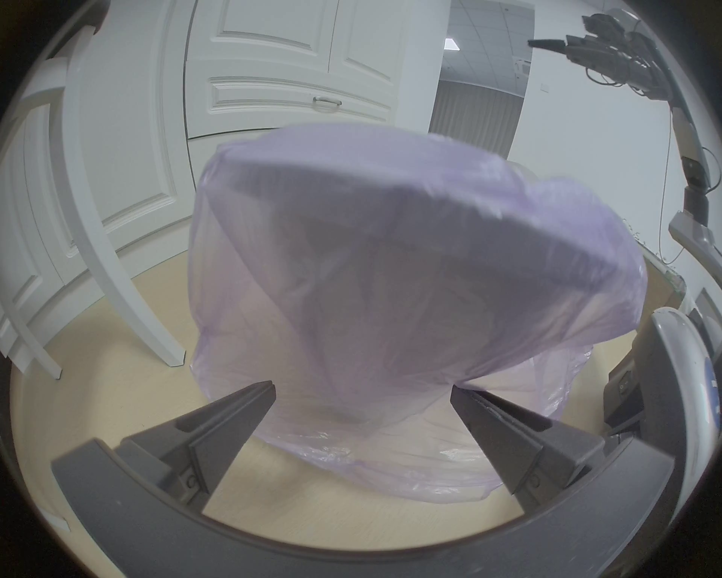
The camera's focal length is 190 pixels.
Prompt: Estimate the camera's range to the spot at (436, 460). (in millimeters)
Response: 169

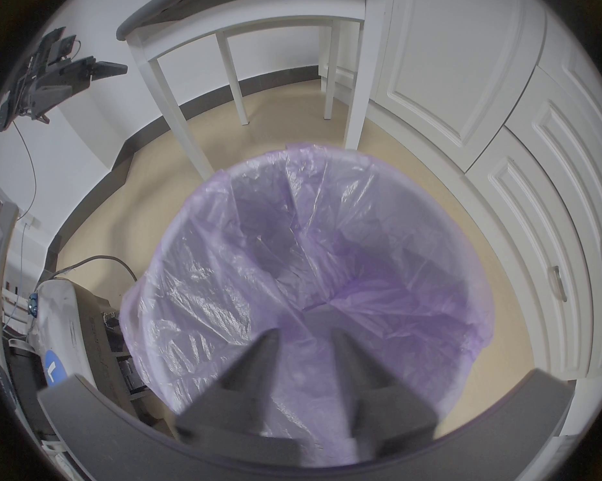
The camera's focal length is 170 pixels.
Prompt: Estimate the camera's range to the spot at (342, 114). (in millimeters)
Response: 584

